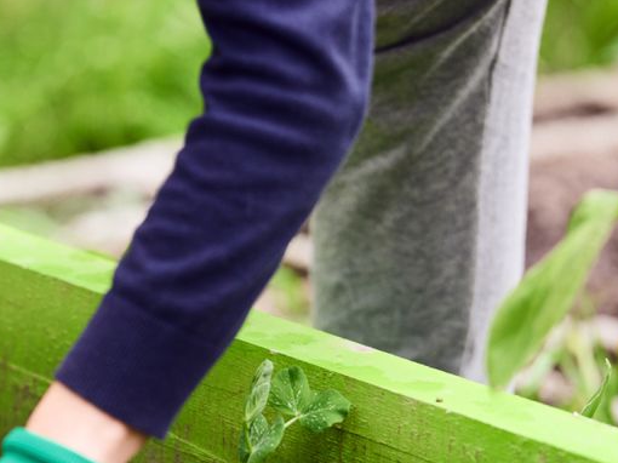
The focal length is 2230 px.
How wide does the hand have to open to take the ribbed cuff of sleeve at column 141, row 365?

0.08 metres

